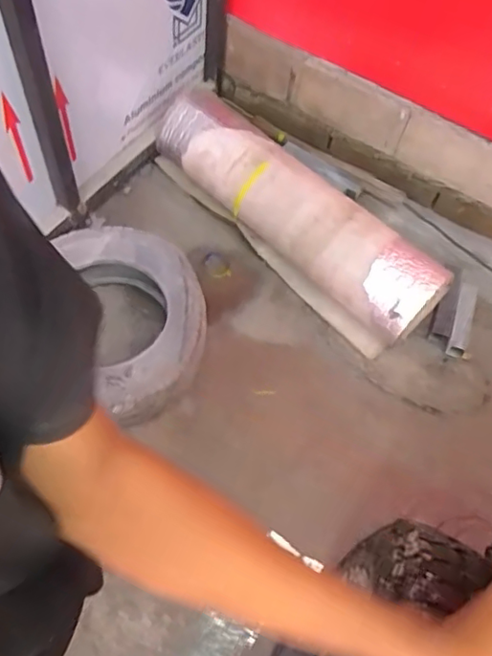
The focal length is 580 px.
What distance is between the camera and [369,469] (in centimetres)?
164.9

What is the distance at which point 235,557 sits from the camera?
0.43 meters

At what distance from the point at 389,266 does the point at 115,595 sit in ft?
3.65

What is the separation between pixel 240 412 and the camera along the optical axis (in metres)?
1.74

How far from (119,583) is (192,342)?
61.0 centimetres

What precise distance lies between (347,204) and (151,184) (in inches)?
27.41

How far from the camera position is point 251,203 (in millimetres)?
1880

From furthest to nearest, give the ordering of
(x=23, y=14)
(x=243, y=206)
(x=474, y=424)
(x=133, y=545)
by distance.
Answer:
(x=243, y=206) > (x=474, y=424) > (x=23, y=14) > (x=133, y=545)

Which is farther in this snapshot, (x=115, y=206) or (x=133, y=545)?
(x=115, y=206)

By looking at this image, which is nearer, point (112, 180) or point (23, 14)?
point (23, 14)

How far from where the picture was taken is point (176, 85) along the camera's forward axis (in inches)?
76.97

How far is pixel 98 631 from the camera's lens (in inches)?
52.85

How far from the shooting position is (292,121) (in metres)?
2.17

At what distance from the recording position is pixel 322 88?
6.465ft

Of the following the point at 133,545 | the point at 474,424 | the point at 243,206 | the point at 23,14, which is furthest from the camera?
the point at 243,206

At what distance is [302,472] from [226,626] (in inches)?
18.38

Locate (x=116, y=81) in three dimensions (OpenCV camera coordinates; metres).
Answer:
(-0.415, -0.790, 1.829)

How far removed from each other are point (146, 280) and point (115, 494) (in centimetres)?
136.1

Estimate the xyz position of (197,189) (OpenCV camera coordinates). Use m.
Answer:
(-0.166, -0.476, 1.978)

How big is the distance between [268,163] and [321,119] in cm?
41.8

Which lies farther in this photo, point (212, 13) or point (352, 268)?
point (212, 13)

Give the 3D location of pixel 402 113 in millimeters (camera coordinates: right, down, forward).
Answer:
(499, -686, 1828)

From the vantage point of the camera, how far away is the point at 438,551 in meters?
0.84
